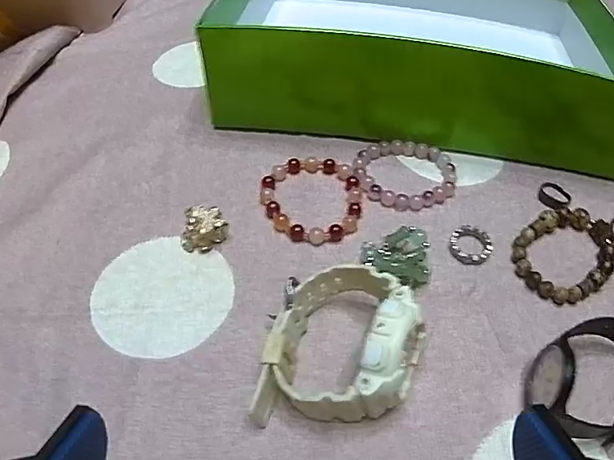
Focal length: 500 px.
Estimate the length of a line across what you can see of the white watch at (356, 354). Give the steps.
True span ~ 5.9 cm
Edge pixels: (268, 336), (413, 367)
Span in the image = sqrt((413 - 268)**2 + (367 - 336)**2) = 148 px
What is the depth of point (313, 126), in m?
0.29
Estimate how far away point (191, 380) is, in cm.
20.7
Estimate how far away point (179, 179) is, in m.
0.28
